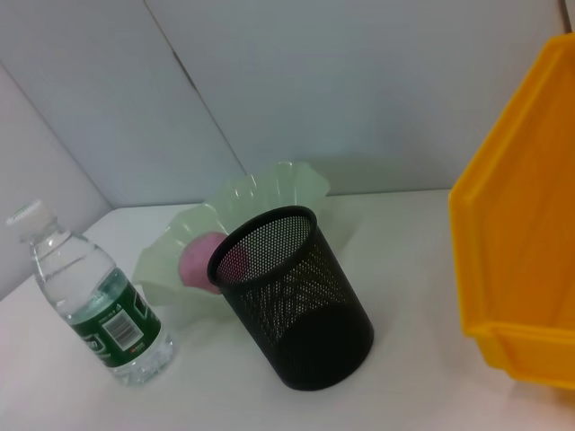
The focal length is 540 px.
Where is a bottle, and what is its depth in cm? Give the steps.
Pixel: (81, 280)
Edge pixels: (22, 208), (155, 374)
Size in pixels = √((155 − 22)² + (374 − 208)²) = 213 px
Actual size ≈ 17.7 cm
Distance = focal length × actual size / size in pixels = 540 × 17.7 / 213 = 44.9 cm
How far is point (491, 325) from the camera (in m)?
0.27
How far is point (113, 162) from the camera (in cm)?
86.0
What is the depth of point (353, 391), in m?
0.36
